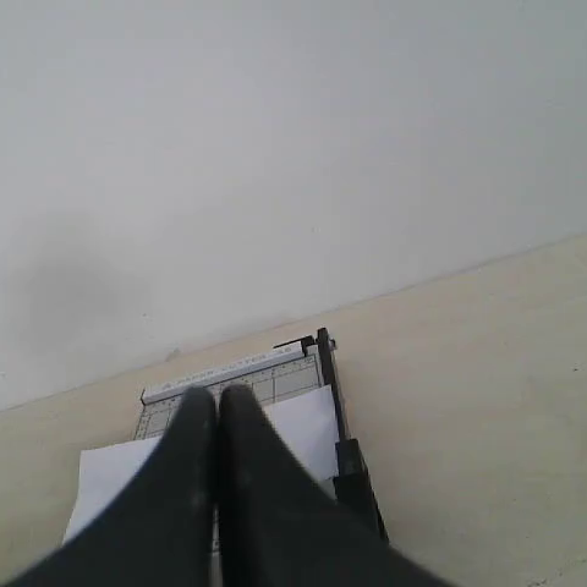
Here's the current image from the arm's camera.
How far left/right must the TCP travel to sit in line with the paper located at (305, 422)? Use cm. Digits only. Positive means left. Answer: -6.8
After going 10 cm forward, am I still short of the paper located at (305, 422)? True or false? Answer: true
